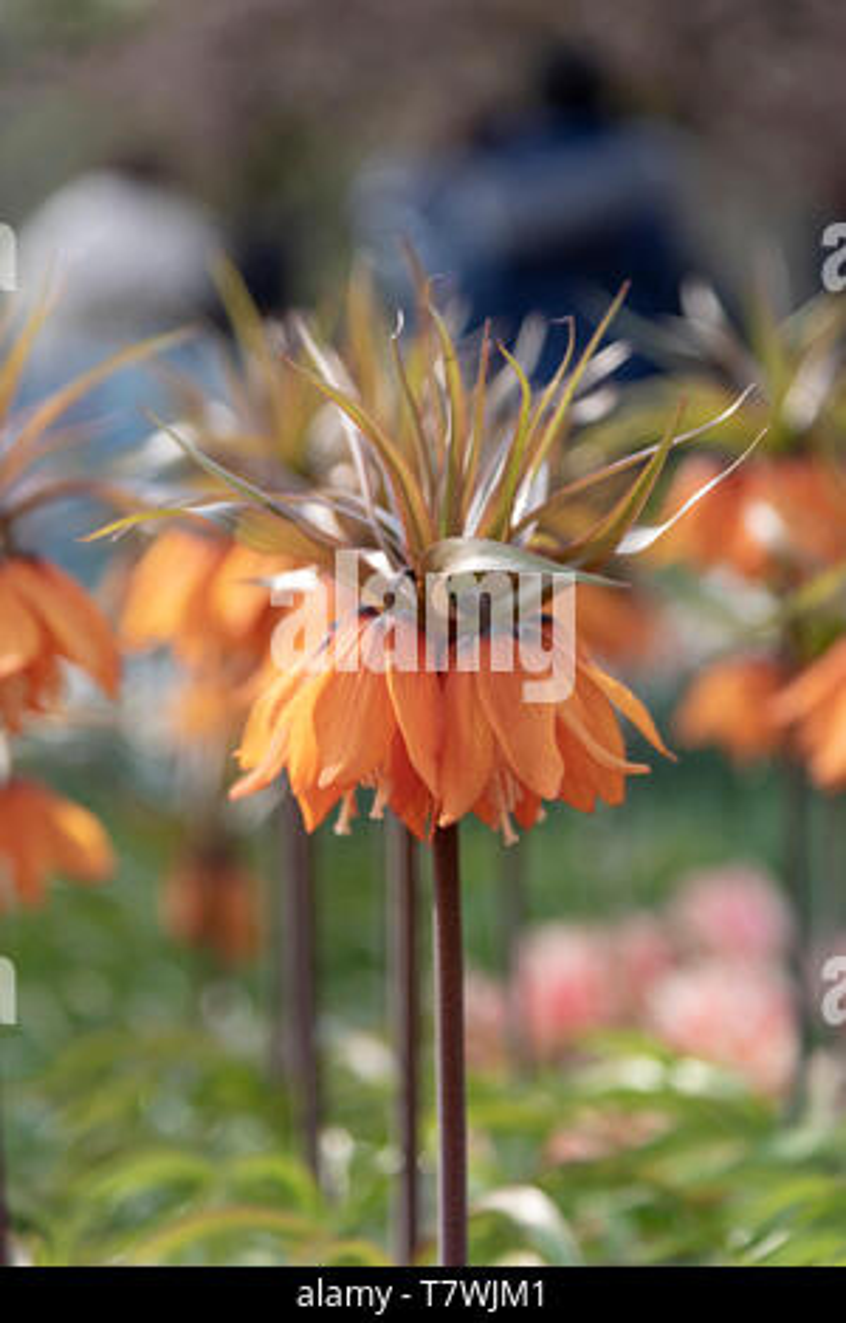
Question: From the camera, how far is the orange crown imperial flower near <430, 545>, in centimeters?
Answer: Approx. 87.1 cm.

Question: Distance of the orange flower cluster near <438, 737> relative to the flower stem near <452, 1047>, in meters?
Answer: Approx. 0.123 m.

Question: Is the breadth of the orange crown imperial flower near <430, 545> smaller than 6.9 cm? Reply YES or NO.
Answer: NO.

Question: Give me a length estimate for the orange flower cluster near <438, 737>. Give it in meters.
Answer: Approx. 0.149 m.

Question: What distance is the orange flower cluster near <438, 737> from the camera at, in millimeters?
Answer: Approx. 847 mm.

